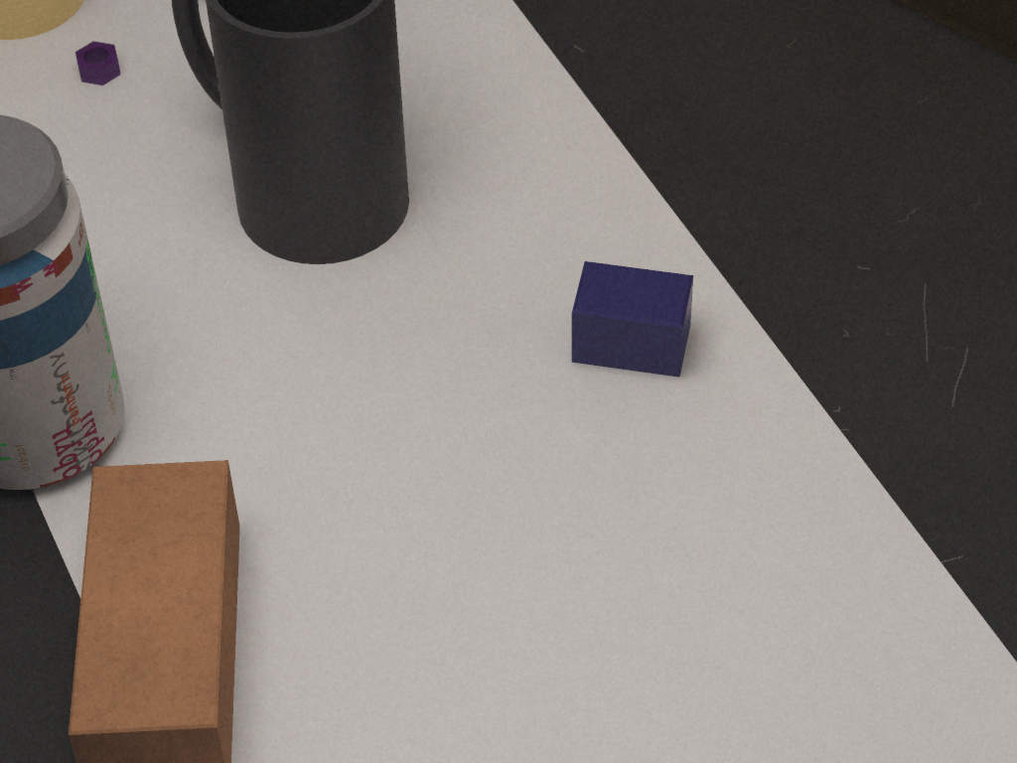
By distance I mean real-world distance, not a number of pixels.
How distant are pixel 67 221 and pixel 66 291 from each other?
0.023m

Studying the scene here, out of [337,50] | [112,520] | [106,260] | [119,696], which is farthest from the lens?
[106,260]

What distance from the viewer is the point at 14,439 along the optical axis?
755 millimetres

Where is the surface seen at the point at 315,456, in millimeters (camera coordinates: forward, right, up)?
(789, -67, -26)

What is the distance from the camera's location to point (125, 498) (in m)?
0.732

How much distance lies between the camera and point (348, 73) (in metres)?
0.785

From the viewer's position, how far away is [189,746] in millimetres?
683

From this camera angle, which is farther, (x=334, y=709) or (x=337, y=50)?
(x=337, y=50)

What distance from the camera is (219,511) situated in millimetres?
728

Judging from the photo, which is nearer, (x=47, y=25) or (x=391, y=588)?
(x=391, y=588)

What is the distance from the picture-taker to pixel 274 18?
0.837 m

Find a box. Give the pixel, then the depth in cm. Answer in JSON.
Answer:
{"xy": [157, 616], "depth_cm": 70.1}

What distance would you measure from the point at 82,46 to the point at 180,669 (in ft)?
1.118

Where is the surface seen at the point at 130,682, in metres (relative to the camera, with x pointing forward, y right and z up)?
(0.686, -0.114, -0.090)

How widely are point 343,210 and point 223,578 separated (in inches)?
6.84

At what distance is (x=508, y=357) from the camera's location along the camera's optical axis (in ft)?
2.683

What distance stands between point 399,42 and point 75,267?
249mm

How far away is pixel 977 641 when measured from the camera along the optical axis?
73.4 cm
